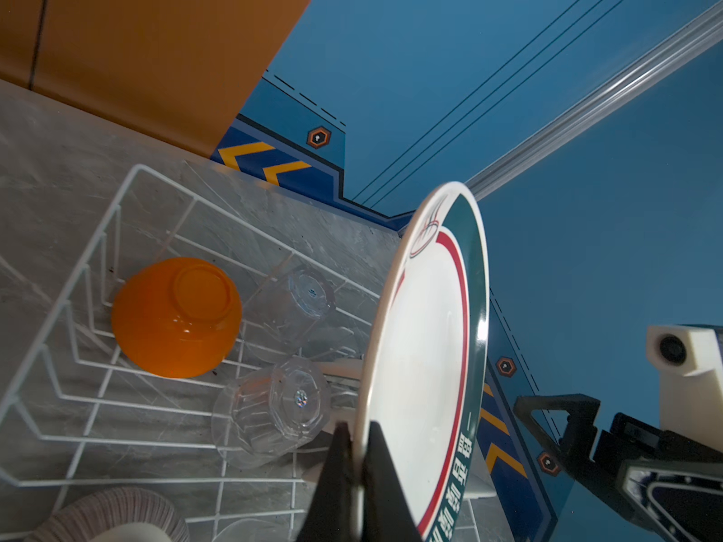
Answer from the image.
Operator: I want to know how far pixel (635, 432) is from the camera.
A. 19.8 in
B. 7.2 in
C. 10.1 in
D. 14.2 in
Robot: C.
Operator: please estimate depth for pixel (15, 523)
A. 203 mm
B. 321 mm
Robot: A.
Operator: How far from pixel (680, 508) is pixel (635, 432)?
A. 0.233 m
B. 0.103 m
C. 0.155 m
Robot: B.
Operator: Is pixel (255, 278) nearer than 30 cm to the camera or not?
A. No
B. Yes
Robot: A.
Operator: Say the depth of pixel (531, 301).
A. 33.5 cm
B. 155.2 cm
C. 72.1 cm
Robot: C.
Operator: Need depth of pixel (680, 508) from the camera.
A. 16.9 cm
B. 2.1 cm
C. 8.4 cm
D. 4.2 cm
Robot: A.
